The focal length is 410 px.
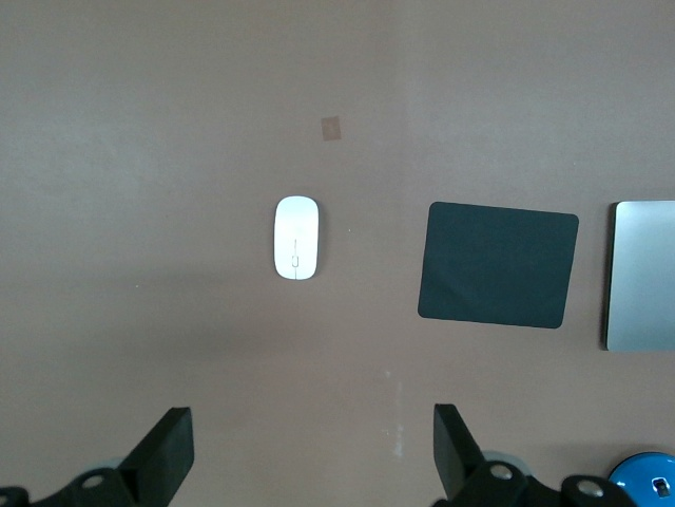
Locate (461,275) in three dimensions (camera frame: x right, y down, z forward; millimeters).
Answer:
(168, 24, 569)

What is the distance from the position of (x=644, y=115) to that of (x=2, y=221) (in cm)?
88.3

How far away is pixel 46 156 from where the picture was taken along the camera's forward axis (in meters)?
0.548

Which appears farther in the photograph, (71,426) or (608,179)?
(71,426)

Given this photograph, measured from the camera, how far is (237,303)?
22.71 inches

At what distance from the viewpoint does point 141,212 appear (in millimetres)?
559

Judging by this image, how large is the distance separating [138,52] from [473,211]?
490 mm

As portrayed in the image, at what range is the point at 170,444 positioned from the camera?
0.131 m

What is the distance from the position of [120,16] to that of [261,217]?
0.312 meters

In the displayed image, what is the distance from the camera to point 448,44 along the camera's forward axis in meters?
0.526

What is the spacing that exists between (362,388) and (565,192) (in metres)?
0.393

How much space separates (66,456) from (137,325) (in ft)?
0.779

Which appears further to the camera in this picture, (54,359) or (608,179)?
(54,359)

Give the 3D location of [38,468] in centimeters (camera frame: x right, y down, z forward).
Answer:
(-45.6, 31.7, 61.2)

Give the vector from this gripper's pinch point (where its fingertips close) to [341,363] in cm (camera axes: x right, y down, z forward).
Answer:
(1.1, 9.0, 42.4)

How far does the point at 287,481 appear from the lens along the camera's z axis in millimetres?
614

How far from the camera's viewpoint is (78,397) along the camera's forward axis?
23.49 inches

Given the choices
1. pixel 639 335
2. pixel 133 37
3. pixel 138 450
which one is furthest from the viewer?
pixel 639 335

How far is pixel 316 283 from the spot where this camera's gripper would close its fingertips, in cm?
40.9

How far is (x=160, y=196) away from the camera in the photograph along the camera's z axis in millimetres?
555

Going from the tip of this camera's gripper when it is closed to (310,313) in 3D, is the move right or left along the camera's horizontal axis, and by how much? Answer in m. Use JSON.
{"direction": "left", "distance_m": 0.032}

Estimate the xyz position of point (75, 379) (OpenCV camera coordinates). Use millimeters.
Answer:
(-388, 178, 593)

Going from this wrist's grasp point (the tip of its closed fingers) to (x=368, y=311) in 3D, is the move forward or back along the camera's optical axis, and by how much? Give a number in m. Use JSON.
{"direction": "forward", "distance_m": 0.413}

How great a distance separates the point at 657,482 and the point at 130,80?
933 mm

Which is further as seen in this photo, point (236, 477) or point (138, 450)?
point (236, 477)

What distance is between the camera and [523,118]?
0.539 metres

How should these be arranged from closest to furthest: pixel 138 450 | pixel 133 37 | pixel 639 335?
pixel 138 450 → pixel 133 37 → pixel 639 335
